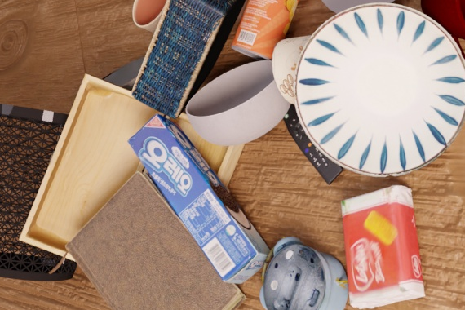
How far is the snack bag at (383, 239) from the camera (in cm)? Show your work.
Endpoints: (373, 191), (387, 305)
Actual size ≈ 11.8 cm
Size in the image = √((387 − 373)² + (305 − 191)²) = 115 px
Focal length ≈ 750 px
Distance = focal length × actual size / size in the image = 750 × 11.8 / 115 = 77.0 cm
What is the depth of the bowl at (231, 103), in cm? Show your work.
Endpoints: (193, 127), (277, 85)
Actual size ≈ 11.8 cm
Size in the image = √((277 − 193)² + (127 − 85)²) = 94 px
Distance = focal length × actual size / size in the image = 750 × 11.8 / 94 = 94.1 cm
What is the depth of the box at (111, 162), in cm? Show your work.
Endpoints: (131, 91), (64, 256)
Actual size ≈ 24.4 cm
Size in the image = √((131 − 64)² + (256 − 91)²) = 178 px
Distance = focal length × actual size / size in the image = 750 × 24.4 / 178 = 102.8 cm
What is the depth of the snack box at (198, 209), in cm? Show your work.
Endpoints: (146, 122), (254, 274)
Actual size ≈ 22.8 cm
Size in the image = √((254 − 146)² + (274 − 122)²) = 186 px
Distance = focal length × actual size / size in the image = 750 × 22.8 / 186 = 91.9 cm
